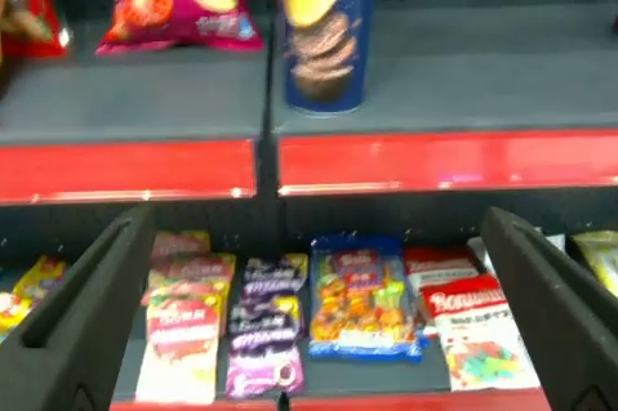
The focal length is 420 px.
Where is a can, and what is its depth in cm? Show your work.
Pixel: (325, 36)
Opposite edges: (283, 56), (367, 56)
Apparent size = 367 − 283 = 84 px
Physical size ≈ 5.9 cm
Distance from the camera = focal length × physical size ÷ apparent size = 420 × 5.9 ÷ 84 = 29.5 cm
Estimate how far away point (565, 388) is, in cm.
8.9
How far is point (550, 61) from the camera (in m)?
0.363
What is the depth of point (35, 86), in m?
0.361
